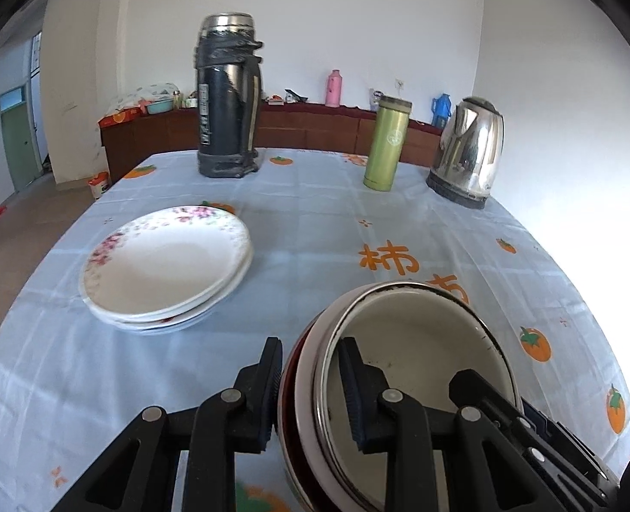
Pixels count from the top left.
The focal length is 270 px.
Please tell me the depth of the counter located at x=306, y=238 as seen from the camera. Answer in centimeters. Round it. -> It's 34 cm away.
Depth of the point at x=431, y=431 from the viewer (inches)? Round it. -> 2 in or so.
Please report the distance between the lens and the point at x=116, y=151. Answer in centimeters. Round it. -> About 188 cm from the camera.
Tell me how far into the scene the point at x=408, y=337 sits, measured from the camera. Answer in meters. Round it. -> Close to 0.13 m.
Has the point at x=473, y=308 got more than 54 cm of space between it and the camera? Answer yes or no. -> no
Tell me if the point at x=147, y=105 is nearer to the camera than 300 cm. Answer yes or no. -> yes
